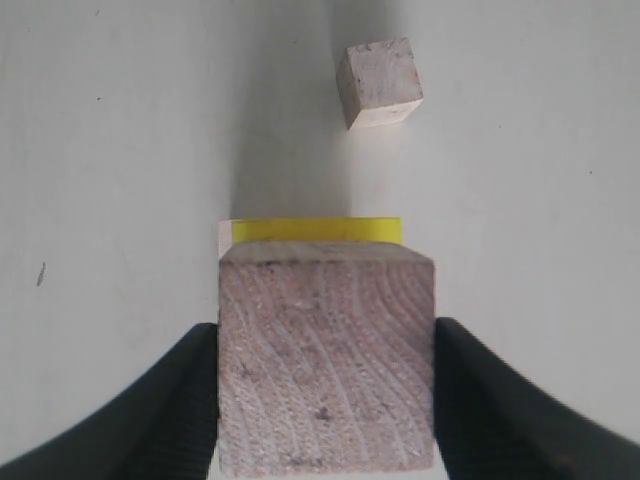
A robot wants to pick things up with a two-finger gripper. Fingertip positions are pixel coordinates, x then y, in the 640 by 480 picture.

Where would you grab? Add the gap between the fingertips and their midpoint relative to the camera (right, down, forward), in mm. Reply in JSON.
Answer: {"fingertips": [[316, 97], [426, 88]], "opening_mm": 73, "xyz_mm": [35, -83, 319]}

